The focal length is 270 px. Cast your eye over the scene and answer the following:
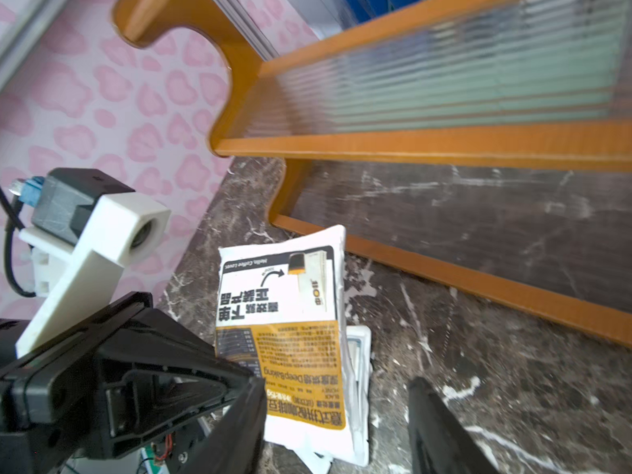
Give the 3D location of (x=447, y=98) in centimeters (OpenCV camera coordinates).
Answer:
(8.9, -8.7, 17.7)

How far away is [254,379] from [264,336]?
60 mm

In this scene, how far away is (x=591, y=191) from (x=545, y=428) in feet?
0.64

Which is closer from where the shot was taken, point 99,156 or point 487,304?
point 487,304

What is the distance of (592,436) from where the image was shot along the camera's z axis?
0.589ft

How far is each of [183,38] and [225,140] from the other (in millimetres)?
454

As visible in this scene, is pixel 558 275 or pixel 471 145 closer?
pixel 471 145

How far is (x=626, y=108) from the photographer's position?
0.366 ft

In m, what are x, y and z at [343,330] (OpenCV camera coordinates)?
(0.015, 0.046, 0.141)

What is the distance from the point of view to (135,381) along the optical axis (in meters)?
0.14

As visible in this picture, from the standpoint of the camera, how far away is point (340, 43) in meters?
0.29

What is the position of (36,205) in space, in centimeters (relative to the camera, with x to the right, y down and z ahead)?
(-12.5, -1.3, 13.1)

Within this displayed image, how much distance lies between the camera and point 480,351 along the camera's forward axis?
240mm

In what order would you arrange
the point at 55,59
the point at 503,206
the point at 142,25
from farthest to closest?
the point at 55,59 > the point at 142,25 > the point at 503,206

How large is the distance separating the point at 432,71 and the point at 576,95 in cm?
9.4

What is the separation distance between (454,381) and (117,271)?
0.28 metres

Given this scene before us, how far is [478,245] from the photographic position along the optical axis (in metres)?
0.27

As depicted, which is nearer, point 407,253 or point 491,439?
point 491,439

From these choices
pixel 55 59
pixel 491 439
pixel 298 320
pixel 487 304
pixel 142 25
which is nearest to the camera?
pixel 298 320

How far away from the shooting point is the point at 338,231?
153mm

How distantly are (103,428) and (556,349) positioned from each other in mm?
310

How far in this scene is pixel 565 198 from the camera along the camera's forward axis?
239 millimetres

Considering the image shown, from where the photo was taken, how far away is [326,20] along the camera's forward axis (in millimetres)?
354
